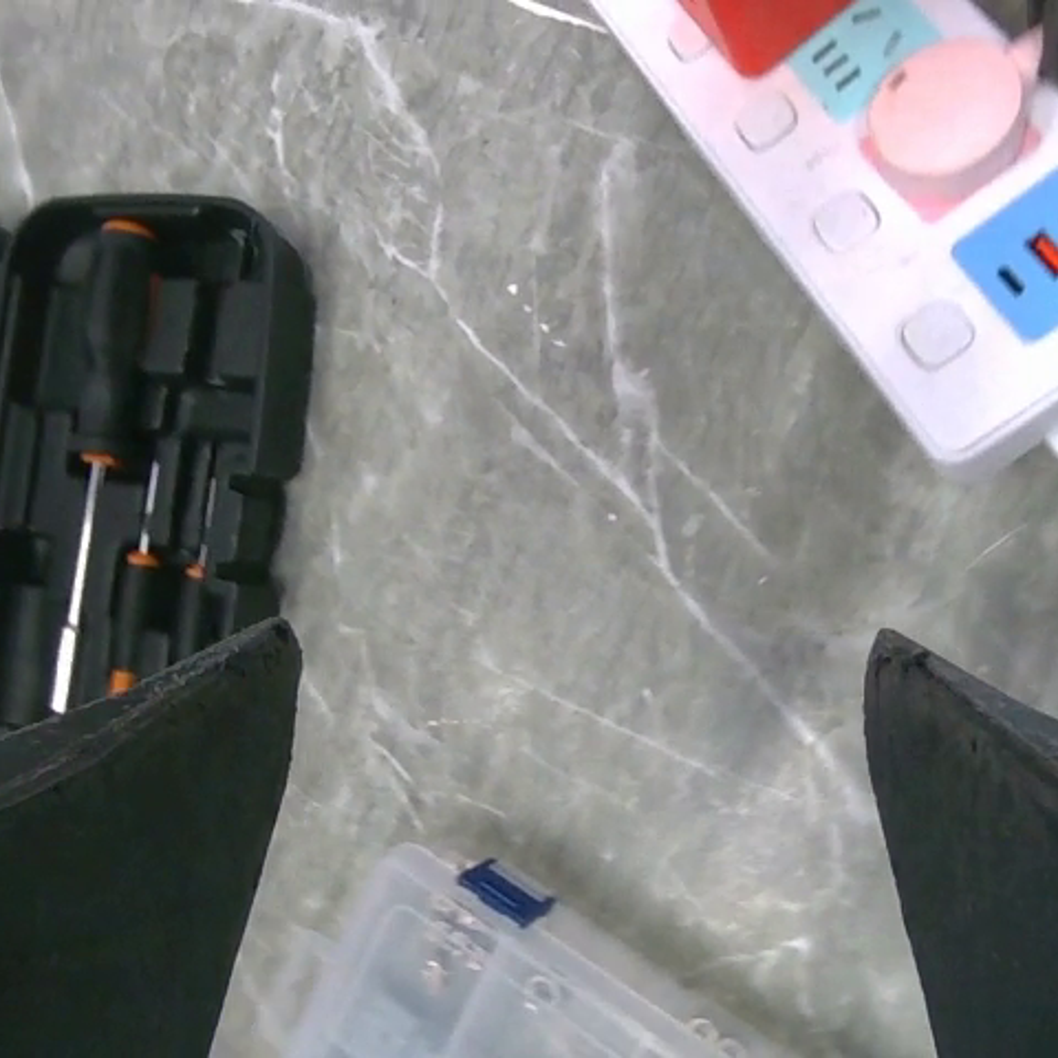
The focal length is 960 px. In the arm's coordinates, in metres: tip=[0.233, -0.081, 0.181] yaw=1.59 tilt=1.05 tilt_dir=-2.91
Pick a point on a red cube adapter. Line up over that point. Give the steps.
Red cube adapter: at (768, 42)
Where the gripper would land: (789, 649)
Offset right in the picture ≈ 0.010 m (as if seen from straight overhead; perspective puts the point's pixel left of the landing spot)
Offset up in the picture ≈ 0.167 m
Picture right, in the arm's axes = (cos(yaw), sin(yaw)) = (cos(1.59), sin(1.59)) = (-0.019, 1.000)
Picture up, in the arm's axes = (-sin(yaw), cos(yaw)) = (-1.000, -0.019)
Move = offset right · picture right + offset up · picture up = 0.010 · (-0.019, 1.000) + 0.167 · (-1.000, -0.019) = (-0.167, 0.007) m
New position = tip + move = (0.233, -0.081) + (-0.167, 0.007) = (0.066, -0.074) m
Length of the move = √((-0.167)² + 0.007²) = 0.167 m
Lined up before the move (within 0.02 m)? 0.167 ≥ 0.02, so no
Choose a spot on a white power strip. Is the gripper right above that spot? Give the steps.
White power strip: at (1015, 274)
Where the gripper would land: (789, 649)
Offset right in the picture ≈ 0.070 m
Offset up in the picture ≈ 0.091 m
Picture right, in the arm's axes = (cos(yaw), sin(yaw)) = (cos(1.59), sin(1.59)) = (-0.019, 1.000)
Picture up, in the arm's axes = (-sin(yaw), cos(yaw)) = (-1.000, -0.019)
Move = offset right · picture right + offset up · picture up = 0.070 · (-0.019, 1.000) + 0.091 · (-1.000, -0.019) = (-0.092, 0.068) m
New position = tip + move = (0.233, -0.081) + (-0.092, 0.068) = (0.141, -0.013) m
Length of the move = √((-0.092)² + 0.068²) = 0.114 m
Lined up (within 0.02 m)? 0.114 ≥ 0.02, so no
